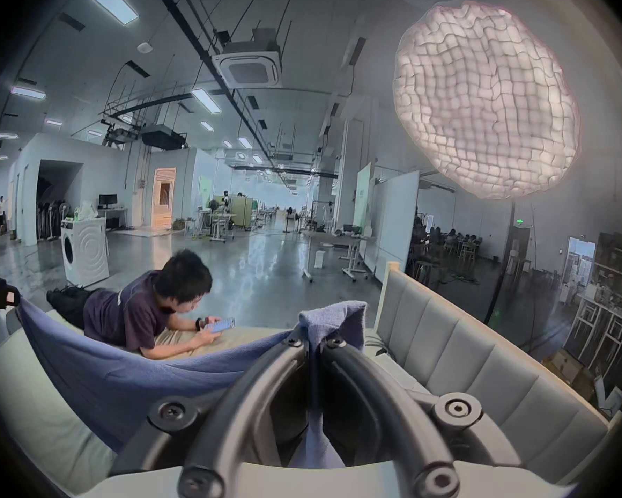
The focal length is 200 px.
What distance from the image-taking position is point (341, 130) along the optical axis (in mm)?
5890

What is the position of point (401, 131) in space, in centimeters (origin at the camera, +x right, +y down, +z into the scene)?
(302.4, -390.5, 544.0)

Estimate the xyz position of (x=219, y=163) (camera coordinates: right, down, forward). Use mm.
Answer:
(-3355, -3094, 6326)

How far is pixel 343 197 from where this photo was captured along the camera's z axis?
5.59m

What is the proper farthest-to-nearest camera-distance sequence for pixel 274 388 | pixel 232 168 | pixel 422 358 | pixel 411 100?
pixel 232 168 > pixel 411 100 > pixel 422 358 > pixel 274 388

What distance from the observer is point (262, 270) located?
10.975 feet

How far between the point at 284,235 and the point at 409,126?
5785 mm

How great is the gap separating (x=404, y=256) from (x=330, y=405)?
2713mm

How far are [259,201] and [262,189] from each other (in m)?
0.45

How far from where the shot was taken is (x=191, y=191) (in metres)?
5.81

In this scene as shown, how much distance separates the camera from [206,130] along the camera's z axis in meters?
5.84

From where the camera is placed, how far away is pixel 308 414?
0.260 ft

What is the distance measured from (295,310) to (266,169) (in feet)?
18.74

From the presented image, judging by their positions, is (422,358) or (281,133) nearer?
(422,358)

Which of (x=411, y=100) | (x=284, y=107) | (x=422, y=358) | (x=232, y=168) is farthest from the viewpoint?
(x=232, y=168)

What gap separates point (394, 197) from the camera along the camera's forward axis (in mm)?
2920

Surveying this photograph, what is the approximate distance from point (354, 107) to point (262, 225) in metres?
4.49

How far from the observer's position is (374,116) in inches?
202.28

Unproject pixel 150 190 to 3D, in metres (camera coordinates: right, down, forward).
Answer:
(-5.870, -2.124, 5.504)

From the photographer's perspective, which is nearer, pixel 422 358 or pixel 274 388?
pixel 274 388

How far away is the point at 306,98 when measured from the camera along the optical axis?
16.384ft

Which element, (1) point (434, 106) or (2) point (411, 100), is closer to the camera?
(1) point (434, 106)

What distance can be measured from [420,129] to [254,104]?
6683 millimetres
